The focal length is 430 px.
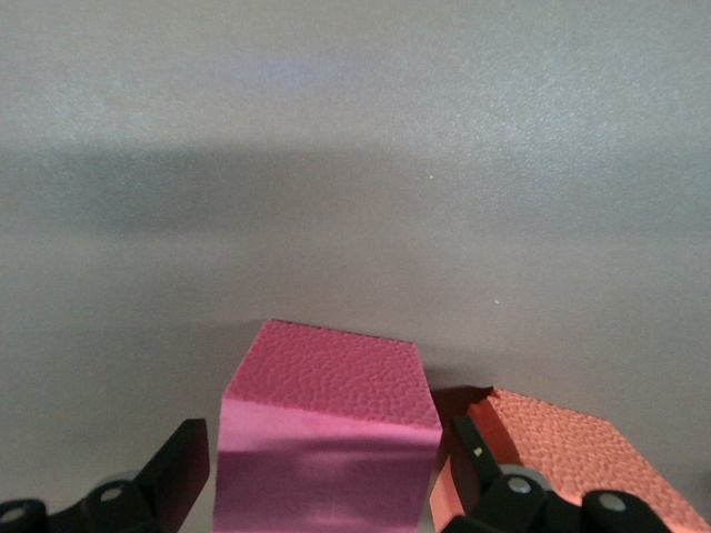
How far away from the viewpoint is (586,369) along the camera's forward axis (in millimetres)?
173

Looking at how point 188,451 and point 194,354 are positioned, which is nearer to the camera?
point 188,451

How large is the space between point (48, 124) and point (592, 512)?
0.201m

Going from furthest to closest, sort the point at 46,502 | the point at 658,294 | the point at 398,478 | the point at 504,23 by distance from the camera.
the point at 46,502 > the point at 658,294 > the point at 504,23 > the point at 398,478

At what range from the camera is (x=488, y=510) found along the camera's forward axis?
3.75 inches

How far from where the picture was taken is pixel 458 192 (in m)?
0.156

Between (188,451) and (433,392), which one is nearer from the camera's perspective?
(188,451)

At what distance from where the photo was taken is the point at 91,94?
14.9 cm

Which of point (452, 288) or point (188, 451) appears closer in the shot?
point (188, 451)

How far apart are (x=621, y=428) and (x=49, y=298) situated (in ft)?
0.790

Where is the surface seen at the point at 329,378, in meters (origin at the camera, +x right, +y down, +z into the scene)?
(-0.009, 0.034, 0.134)

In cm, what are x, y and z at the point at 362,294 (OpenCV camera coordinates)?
(0.2, 1.0, 16.6)

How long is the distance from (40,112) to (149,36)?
4.8cm

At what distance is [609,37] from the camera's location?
0.142 meters

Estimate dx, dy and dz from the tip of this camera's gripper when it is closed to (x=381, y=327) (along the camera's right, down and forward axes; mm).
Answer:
(20, -37, 6)

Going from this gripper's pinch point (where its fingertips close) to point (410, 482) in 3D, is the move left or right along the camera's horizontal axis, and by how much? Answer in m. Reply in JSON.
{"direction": "right", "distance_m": 0.025}

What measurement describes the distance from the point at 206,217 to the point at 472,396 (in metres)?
0.128

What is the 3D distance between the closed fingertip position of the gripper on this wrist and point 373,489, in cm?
4.7

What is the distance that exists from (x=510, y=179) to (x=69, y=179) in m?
0.161

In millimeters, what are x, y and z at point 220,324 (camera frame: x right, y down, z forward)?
(-55, 22, 170)

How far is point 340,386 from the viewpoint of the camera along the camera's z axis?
130mm

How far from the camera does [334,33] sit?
0.143 metres

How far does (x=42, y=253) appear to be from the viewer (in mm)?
164

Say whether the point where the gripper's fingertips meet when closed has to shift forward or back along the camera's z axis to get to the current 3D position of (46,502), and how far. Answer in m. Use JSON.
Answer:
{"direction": "forward", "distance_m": 0.030}

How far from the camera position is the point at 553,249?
161mm

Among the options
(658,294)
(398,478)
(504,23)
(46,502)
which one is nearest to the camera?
(398,478)

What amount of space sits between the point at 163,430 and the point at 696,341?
0.728 feet
